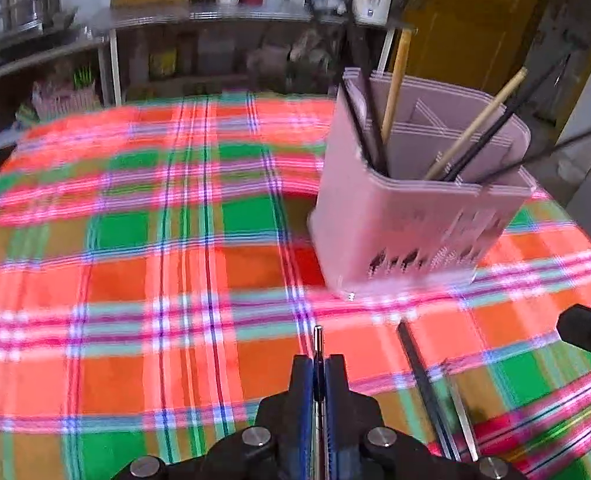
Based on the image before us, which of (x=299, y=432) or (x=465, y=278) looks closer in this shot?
(x=299, y=432)

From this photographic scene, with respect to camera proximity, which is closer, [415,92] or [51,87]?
[415,92]

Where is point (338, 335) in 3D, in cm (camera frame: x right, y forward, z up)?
(2.9, 24.3, -6.7)

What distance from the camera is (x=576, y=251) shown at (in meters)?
0.347

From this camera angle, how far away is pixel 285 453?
0.238 ft

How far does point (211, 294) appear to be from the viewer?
25.1 centimetres

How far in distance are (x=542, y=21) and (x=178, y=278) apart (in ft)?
12.694

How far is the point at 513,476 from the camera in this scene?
0.053 m

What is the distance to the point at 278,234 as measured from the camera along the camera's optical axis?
299 millimetres

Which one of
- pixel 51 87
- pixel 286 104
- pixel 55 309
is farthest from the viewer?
pixel 51 87

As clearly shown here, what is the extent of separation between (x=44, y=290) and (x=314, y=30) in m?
1.536

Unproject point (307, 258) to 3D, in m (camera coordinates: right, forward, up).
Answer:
(0.009, 0.291, -0.015)

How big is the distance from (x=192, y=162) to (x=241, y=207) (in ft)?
0.292

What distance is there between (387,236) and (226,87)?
1.441 metres

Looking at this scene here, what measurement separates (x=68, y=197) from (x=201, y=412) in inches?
9.80

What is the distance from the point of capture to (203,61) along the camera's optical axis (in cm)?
134.9

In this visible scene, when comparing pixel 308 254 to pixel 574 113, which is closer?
pixel 308 254

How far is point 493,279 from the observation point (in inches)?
11.89

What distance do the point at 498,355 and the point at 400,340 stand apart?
0.088m

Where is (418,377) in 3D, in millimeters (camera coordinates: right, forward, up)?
(85, 226, -95)

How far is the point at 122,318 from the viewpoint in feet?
0.748

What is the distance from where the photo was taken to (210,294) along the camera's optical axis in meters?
0.251

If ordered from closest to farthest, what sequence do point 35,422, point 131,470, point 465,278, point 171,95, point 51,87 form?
point 131,470 < point 35,422 < point 465,278 < point 51,87 < point 171,95
